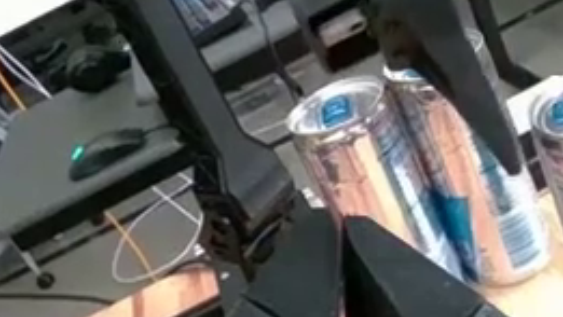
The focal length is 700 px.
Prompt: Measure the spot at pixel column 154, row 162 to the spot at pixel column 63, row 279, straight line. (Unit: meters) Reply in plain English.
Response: About 1.86 metres, straight-line.

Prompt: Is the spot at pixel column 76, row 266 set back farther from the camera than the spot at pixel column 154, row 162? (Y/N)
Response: Y.

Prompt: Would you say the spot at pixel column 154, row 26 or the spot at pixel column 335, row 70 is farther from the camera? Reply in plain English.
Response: Probably the spot at pixel column 154, row 26.

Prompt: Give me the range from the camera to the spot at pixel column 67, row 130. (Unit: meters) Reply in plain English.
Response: 1.29 metres.

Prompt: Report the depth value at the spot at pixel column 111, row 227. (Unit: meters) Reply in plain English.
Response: It's about 2.94 metres away.

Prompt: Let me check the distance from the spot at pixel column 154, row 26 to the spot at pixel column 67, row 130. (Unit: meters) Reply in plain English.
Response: Close to 0.80 metres.

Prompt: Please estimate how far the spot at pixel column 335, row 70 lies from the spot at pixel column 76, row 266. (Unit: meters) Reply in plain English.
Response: About 2.63 metres apart.

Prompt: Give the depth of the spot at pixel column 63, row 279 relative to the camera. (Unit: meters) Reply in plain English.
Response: Looks like 2.72 metres.

